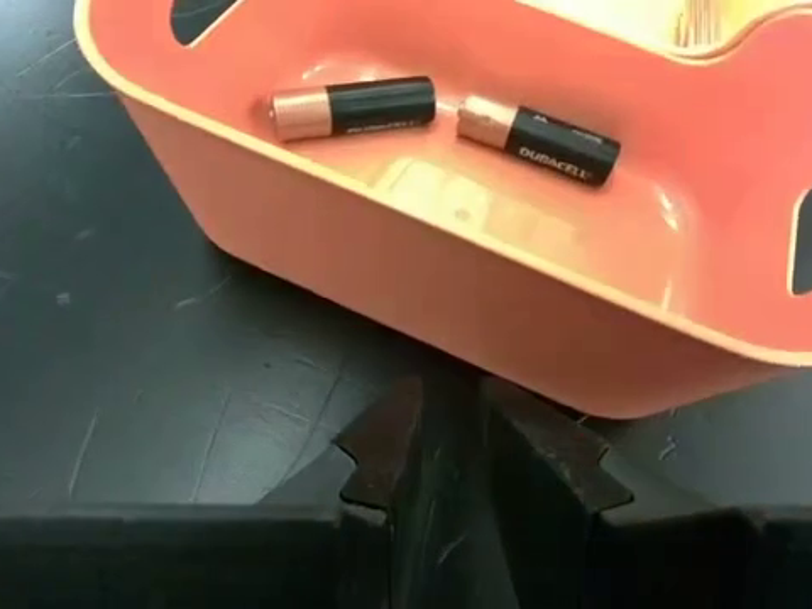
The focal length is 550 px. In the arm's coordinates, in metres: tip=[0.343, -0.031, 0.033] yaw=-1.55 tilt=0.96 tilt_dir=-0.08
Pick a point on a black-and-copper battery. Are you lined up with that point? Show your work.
Black-and-copper battery: at (347, 109)
Going straight down, the gripper lands at: (423, 457)
Gap right in the image ≈ -0.025 m
Gap up in the image ≈ 0.097 m
Image right, in the arm's axes = (cos(yaw), sin(yaw)) = (cos(-1.55), sin(-1.55)) = (0.021, -1.000)
Image up, in the arm's axes = (-sin(yaw), cos(yaw)) = (1.000, 0.021)
Move = gap right · image right + gap up · image up = -0.025 · (0.021, -1.000) + 0.097 · (1.000, 0.021) = (0.096, 0.027) m
Goal = tip + move = (0.343, -0.031) + (0.096, 0.027) = (0.439, -0.004) m
Distance to move = √(0.096² + 0.027²) = 0.100 m
Lined up (within 0.02 m)? 0.100 ≥ 0.02, so no
